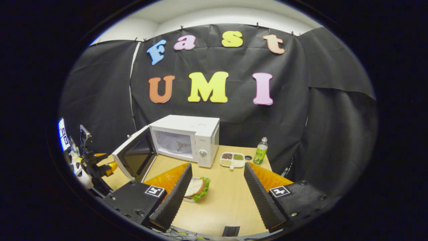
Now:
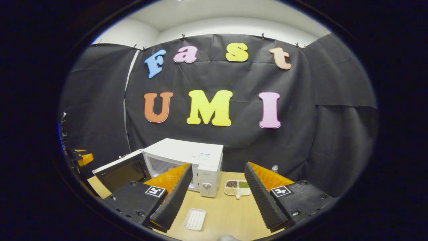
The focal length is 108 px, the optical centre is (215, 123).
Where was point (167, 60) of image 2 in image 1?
[167, 49]
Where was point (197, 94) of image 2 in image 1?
[196, 75]
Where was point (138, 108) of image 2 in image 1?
[143, 92]
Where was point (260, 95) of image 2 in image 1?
[253, 75]
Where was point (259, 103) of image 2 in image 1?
[253, 82]
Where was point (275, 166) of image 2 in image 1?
[265, 138]
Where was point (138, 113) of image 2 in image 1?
[144, 97]
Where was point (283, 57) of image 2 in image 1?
[276, 43]
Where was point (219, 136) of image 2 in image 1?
[217, 112]
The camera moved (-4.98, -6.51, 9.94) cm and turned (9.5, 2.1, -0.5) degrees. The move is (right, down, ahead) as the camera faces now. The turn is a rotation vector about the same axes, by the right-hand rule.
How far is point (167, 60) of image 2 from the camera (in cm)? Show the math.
In image 1: (167, 49)
Lens distortion: too large to triangulate
Depth ≈ 80.5 cm
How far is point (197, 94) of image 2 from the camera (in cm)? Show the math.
In image 1: (196, 75)
Lens distortion: too large to triangulate
Depth ≈ 83.5 cm
